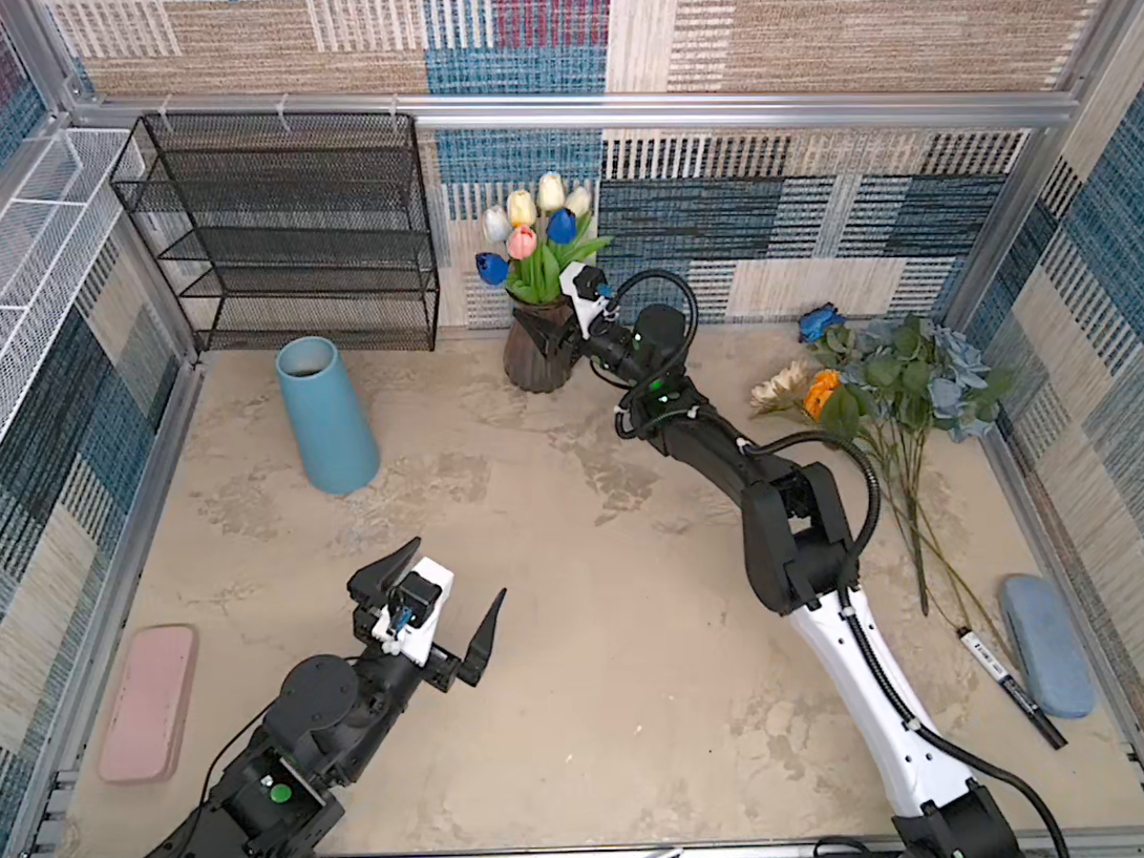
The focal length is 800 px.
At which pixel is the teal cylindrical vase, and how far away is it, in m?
(331, 425), 0.966 m
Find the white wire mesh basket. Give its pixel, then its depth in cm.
(64, 210), 89.5 cm
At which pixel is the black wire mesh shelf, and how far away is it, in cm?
(268, 232), 113.0 cm
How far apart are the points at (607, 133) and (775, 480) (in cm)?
51.7
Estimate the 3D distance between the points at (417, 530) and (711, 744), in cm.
43.0
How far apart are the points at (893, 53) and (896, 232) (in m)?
0.289
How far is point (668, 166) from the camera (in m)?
1.072
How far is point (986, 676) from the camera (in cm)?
89.2
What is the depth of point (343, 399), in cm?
93.9
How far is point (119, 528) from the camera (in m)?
1.064
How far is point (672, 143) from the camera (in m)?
1.046
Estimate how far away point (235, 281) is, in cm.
116.2
